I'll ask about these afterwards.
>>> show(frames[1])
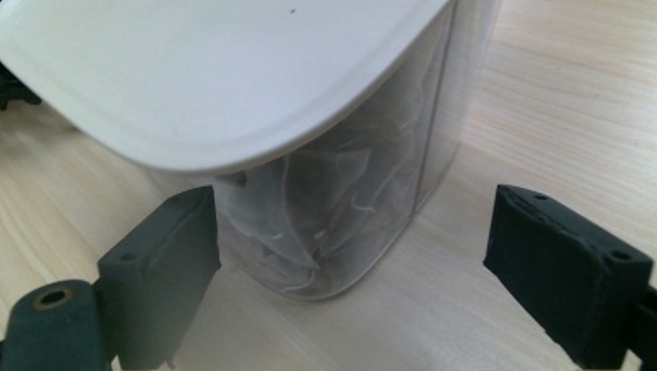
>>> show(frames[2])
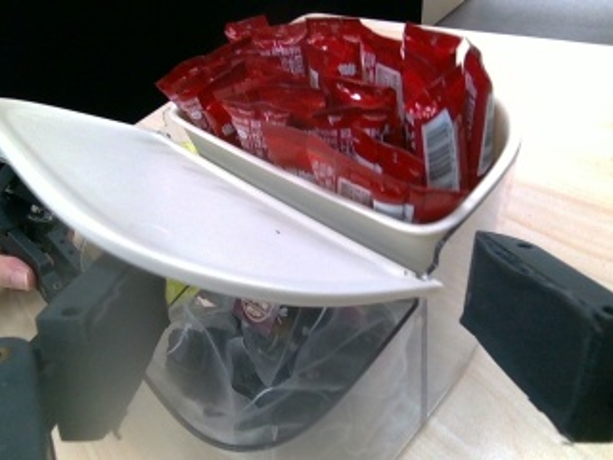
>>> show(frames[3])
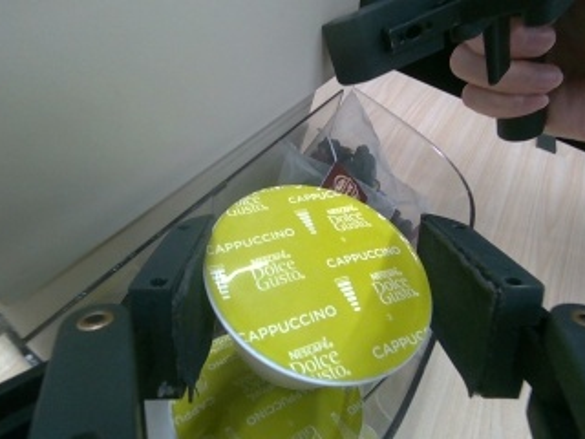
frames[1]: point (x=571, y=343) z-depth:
7.3 cm
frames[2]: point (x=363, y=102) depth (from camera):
15.1 cm
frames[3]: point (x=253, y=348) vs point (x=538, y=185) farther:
Point (x=538, y=185)
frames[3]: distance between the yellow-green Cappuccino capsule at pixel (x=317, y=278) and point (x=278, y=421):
4.3 cm
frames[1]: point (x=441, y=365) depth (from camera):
14.7 cm
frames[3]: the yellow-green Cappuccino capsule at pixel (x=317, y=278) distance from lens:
8.4 cm
